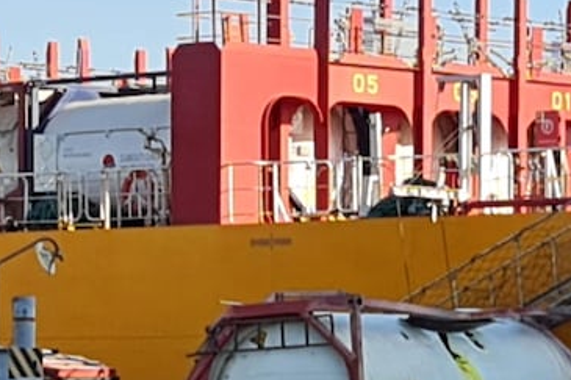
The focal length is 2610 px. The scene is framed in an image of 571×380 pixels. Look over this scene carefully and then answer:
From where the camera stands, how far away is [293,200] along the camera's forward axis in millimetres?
40291

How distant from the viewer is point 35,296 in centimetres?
3867

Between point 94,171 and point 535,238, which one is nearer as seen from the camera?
point 535,238

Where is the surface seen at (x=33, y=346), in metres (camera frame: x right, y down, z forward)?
(-3.21, 1.99, 33.28)

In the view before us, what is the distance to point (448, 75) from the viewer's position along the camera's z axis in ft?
141

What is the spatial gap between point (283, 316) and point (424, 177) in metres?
16.7

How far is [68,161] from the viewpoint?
142 feet

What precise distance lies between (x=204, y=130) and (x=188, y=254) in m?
2.46

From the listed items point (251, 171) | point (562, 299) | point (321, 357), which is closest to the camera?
point (321, 357)

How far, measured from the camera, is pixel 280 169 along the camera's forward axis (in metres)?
39.6

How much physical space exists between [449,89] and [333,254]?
386 inches

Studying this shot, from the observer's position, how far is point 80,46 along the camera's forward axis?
199ft

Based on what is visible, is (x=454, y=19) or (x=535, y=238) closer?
(x=535, y=238)

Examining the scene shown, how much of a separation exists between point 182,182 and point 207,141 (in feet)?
2.40

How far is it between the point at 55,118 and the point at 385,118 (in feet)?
18.2

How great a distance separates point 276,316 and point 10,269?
1351cm

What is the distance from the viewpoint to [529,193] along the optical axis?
1726 inches

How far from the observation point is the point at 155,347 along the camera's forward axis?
3674 centimetres

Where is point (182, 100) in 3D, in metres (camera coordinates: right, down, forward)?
(-1.52, -1.31, 38.43)

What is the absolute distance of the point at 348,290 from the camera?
115 feet

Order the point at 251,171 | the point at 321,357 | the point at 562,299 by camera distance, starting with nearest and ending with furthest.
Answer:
the point at 321,357
the point at 562,299
the point at 251,171

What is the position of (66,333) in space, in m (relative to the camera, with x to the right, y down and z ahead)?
(-3.19, 2.10, 38.03)

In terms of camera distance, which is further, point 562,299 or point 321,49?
point 321,49
